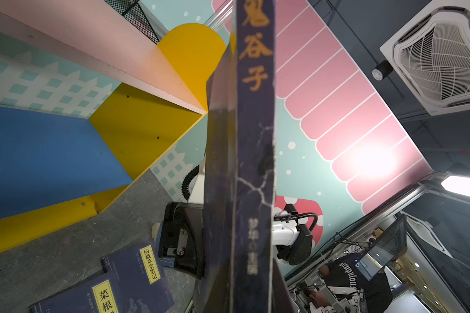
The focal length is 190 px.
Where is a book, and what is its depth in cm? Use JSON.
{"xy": [134, 265], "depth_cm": 49.5}
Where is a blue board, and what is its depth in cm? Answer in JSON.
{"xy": [46, 161], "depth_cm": 35.0}
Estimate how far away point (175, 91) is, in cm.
34.3
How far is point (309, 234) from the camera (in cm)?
43.8
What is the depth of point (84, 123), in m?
0.485
